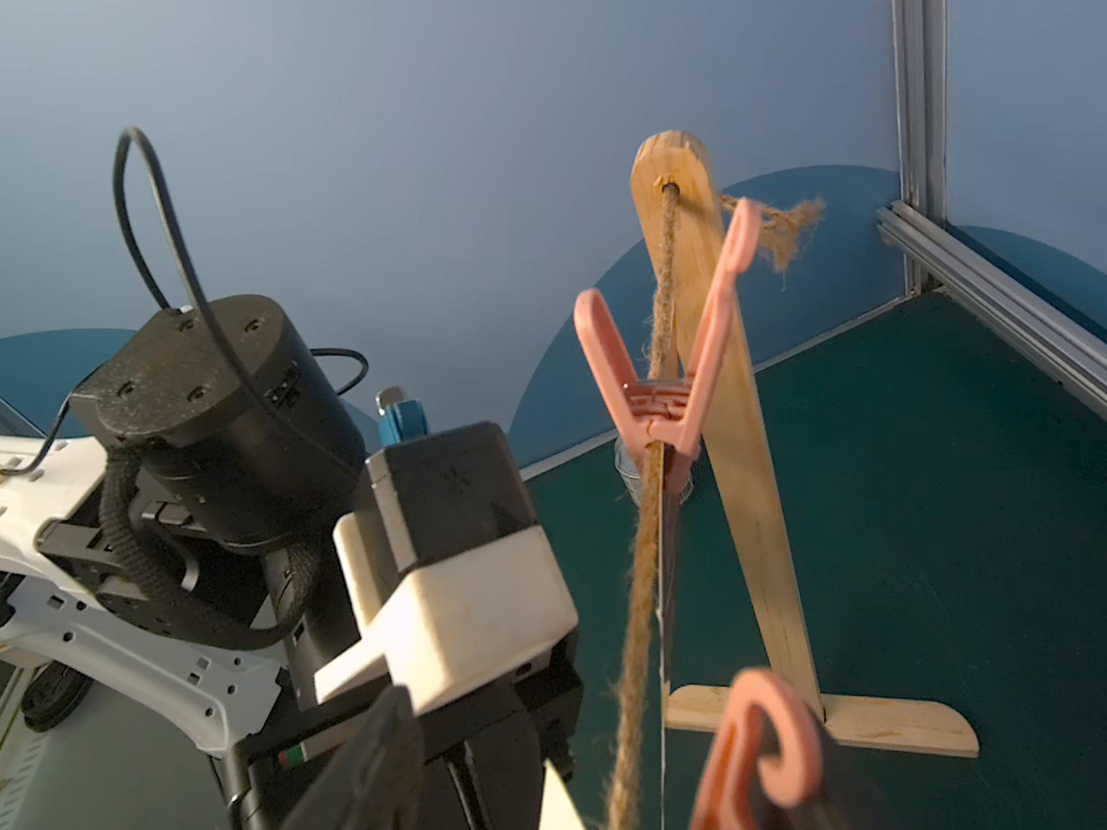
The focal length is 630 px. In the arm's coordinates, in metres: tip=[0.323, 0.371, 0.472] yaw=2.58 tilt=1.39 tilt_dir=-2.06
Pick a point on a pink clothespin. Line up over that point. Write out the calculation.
Pink clothespin: pixel (731, 827)
Spot straight below the gripper: below the image
Gap right in the image ~ 0.021 m
Gap up in the image ~ -0.015 m (measured parallel to the ground, though from here the point appears above the landing spot)
Image right, in the arm's axes = (cos(yaw), sin(yaw)) = (cos(2.58), sin(2.58)) = (-0.846, 0.533)
Image up, in the arm's axes = (-sin(yaw), cos(yaw)) = (-0.533, -0.846)
Move = gap right * image right + gap up * image up = 0.021 * (-0.846, 0.533) + (-0.015) * (-0.533, -0.846) = (-0.010, 0.024) m
Target = tip + move = (0.323, 0.371) + (-0.010, 0.024) = (0.313, 0.395) m
Length of the move = sqrt((-0.010)**2 + 0.024**2) = 0.026 m
Lined up already (within 0.02 m)? 0.026 >= 0.02, so no
